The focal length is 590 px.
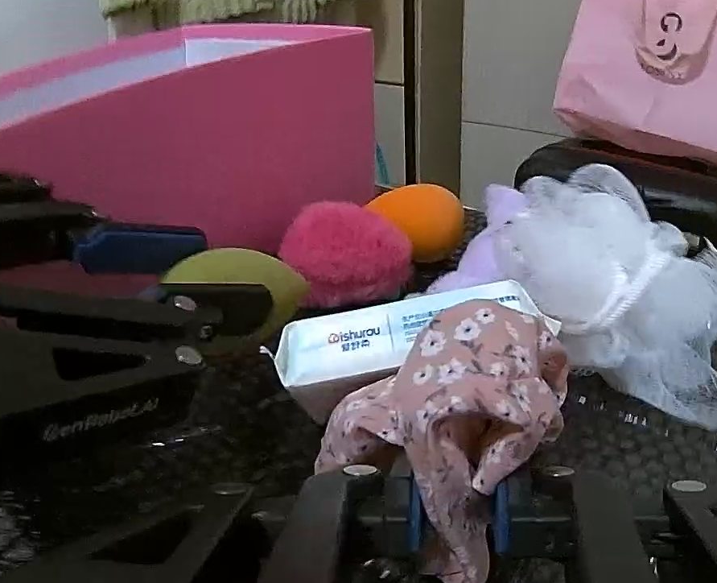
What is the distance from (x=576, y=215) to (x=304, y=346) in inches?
3.99

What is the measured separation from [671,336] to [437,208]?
0.468 feet

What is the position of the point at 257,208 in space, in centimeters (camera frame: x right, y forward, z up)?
(-5.2, 30.2, 4.2)

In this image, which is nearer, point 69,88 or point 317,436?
point 317,436

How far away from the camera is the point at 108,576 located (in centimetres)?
6.1

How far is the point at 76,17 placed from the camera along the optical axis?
1.372 metres

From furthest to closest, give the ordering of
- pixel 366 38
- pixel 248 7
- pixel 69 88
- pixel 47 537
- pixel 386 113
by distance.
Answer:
pixel 386 113 > pixel 248 7 > pixel 69 88 > pixel 366 38 > pixel 47 537

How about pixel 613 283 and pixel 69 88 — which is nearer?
pixel 613 283

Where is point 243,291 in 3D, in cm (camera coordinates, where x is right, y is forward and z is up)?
(-3.8, 19.4, 0.0)

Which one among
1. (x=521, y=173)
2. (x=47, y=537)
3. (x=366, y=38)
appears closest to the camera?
(x=47, y=537)

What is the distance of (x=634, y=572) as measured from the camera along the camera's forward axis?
58 millimetres

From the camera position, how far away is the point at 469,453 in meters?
0.113

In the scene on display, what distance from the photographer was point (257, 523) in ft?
0.282

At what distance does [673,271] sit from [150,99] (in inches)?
8.31

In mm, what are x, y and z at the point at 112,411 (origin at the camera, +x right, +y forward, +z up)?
(-55, 123, -25)

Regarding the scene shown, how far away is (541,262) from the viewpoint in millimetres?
190

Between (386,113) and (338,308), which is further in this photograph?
(386,113)

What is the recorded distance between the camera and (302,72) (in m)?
0.292

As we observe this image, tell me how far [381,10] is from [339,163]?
104.6 cm

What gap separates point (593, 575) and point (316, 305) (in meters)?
0.213

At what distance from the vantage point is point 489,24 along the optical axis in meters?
0.996

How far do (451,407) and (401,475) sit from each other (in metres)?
0.016

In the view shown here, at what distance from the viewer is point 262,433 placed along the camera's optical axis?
0.208 meters
